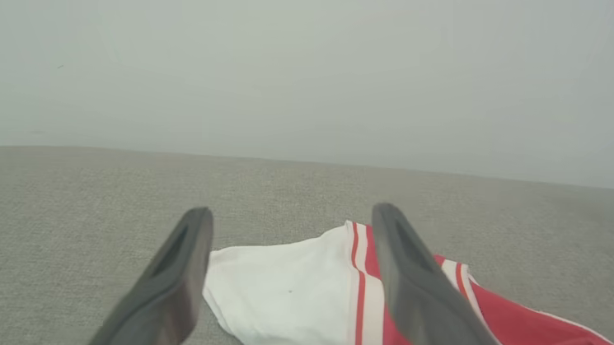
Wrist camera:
The real-world distance between the white sleeve at 280,299 and pixel 156,320 is approximately 183 millimeters.
The white sleeve at 280,299 has a depth from the camera of 244 millimeters.
Of pixel 156,320 and pixel 329,52, the one farther from the camera is pixel 329,52.
Along the camera's viewing axis, pixel 317,1 is 566 millimeters out.
The range offset of pixel 408,93 beyond pixel 541,237 is 258 millimeters.
The straight-line distance between pixel 408,93 and pixel 541,237 is 323 millimeters.
